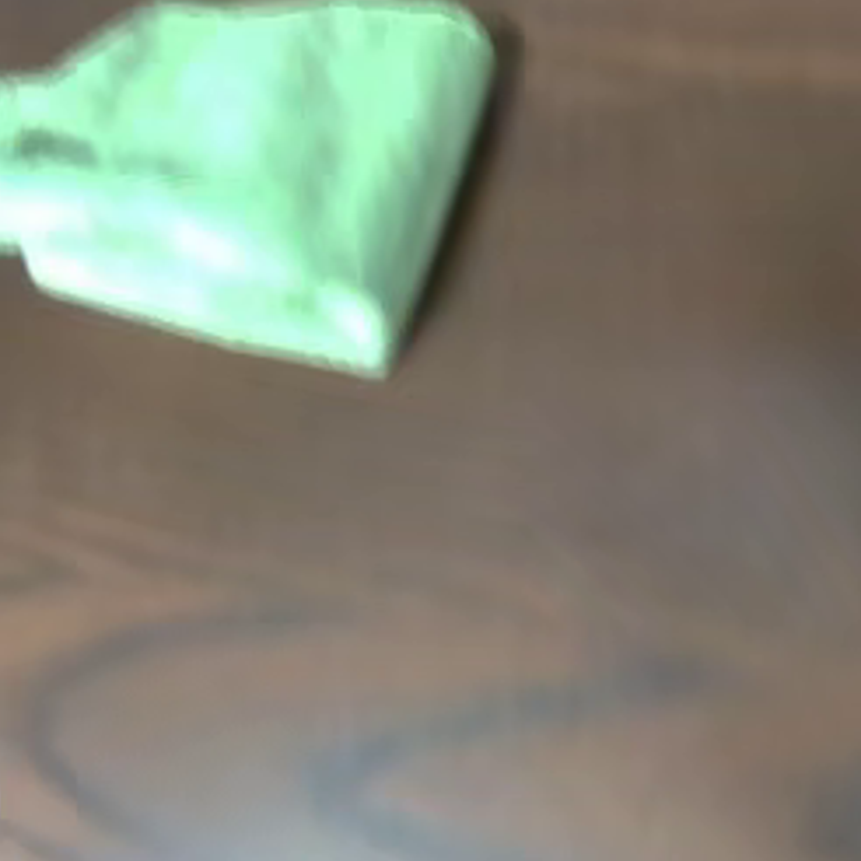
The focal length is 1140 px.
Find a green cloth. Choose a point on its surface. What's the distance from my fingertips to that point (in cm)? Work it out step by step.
Where the fingertips would meet: at (512, 769), depth ≈ 9.5 cm
Green cloth: at (211, 176), depth ≈ 34.3 cm
Forward = object depth − fingertip depth = 34.3 − 9.5 = 24.8 cm
Right of the fingertips ≈ -9.1 cm
Down from the fingertips ≈ -8.8 cm
Distance = √(forward² + right² + down²) = √(24.8² + (-9.1)² + (-8.8)²) = 27.8 cm
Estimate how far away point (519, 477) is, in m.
0.33
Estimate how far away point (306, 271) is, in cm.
33.2
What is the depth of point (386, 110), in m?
0.35
